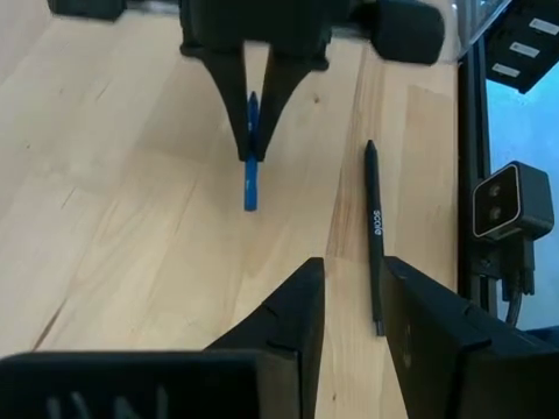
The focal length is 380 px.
Input: If I'm looking through this camera, how far away is the long black pen at (373, 234)? Give it in mm. A rough figure will do.
Output: 255 mm, roughly.
Input: how far away is the point at (533, 162) from the camera in this shot
Give it in mm. A rough figure will do.
Output: Its depth is about 1331 mm.
Input: Which is closest to the camera between the point at (115, 52) and the point at (427, 16)?
Output: It looks like the point at (427, 16) is nearer.
Input: I need the actual distance from the long black pen at (373, 234) to the point at (480, 123), not the on-screen one. Give it in mm. A rough figure will do.
Output: Just about 163 mm.
